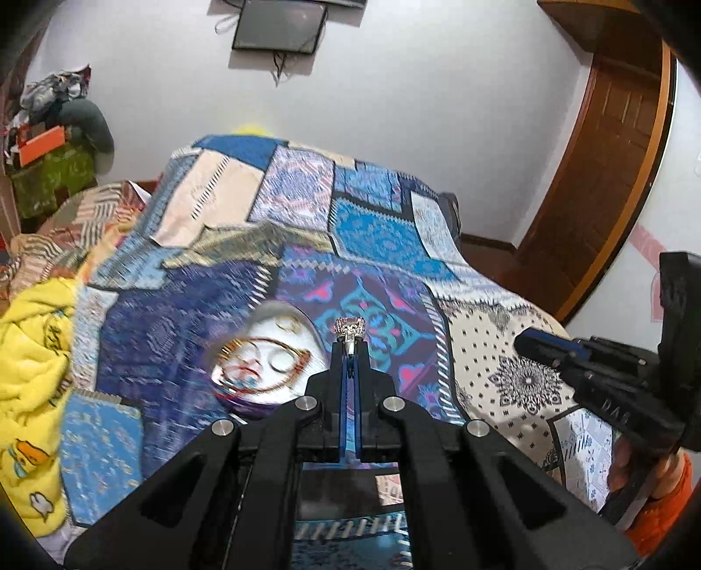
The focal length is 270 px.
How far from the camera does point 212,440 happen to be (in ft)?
0.188

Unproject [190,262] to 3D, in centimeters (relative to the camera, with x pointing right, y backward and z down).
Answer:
(-20.0, -29.2, -2.5)

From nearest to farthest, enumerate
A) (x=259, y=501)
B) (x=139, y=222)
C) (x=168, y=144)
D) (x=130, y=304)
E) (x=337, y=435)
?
1. (x=259, y=501)
2. (x=337, y=435)
3. (x=130, y=304)
4. (x=139, y=222)
5. (x=168, y=144)

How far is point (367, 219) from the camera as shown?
619 mm

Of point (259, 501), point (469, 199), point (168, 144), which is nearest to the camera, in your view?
point (259, 501)

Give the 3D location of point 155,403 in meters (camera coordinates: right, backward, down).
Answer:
(-0.170, -0.169, 0.104)

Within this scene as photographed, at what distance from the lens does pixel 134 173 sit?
1.073m

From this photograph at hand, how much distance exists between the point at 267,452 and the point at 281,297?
22.1 cm

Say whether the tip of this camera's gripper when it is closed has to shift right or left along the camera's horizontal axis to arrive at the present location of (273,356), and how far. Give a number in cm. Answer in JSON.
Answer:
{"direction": "left", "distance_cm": 6.2}

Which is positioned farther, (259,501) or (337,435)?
(337,435)

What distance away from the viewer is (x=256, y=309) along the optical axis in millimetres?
226

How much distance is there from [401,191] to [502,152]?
130.8cm

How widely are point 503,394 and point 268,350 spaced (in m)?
0.264

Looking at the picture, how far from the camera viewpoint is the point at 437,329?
11.60 inches

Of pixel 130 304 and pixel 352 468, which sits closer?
pixel 352 468

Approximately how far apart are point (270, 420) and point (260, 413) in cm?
12.8

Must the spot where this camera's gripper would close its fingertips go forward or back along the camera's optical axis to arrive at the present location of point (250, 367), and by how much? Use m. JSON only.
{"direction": "forward", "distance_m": 0.060}

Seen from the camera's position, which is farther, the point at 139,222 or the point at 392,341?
the point at 139,222

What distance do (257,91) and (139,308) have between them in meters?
1.264

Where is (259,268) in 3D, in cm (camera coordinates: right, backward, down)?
(-10.5, -29.6, -1.6)

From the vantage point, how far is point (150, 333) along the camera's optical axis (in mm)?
199

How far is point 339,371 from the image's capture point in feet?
0.314

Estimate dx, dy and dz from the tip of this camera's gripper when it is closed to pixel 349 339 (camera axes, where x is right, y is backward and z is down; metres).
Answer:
(-0.001, 0.010, -0.009)

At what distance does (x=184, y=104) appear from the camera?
939 mm

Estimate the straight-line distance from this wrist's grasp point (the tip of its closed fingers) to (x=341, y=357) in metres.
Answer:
0.026

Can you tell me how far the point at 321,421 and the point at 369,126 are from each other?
58.11 inches

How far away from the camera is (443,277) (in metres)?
0.504
